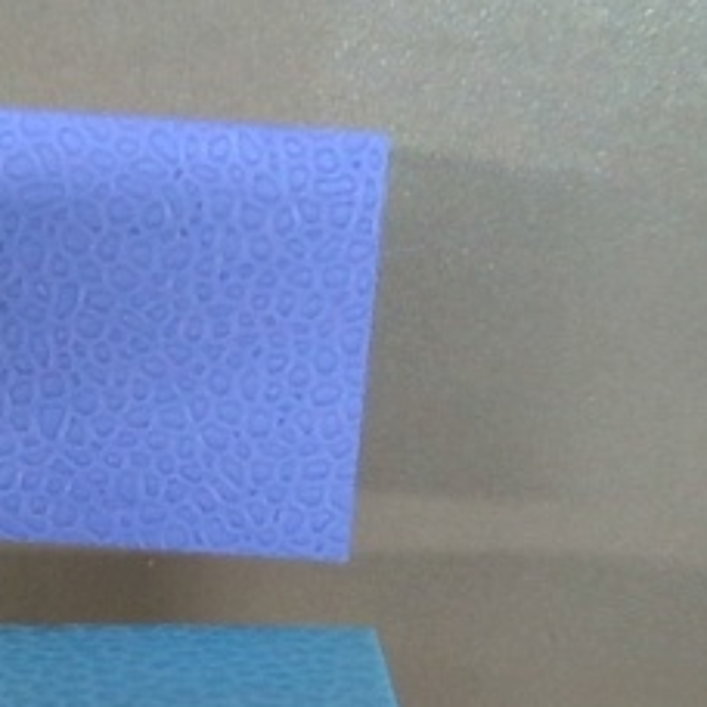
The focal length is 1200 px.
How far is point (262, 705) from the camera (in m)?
0.145
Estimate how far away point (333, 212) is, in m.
0.155
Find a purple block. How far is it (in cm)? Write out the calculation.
Pixel: (153, 286)
Endpoints: (136, 548), (163, 121)
Size in the image = sqrt((163 - 136)**2 + (548 - 121)**2) = 428 px
Real size ~ 5.7 cm
Distance = focal length * real size / size in the image = 1200 * 5.7 / 428 = 16.0 cm
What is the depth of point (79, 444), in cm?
16.4
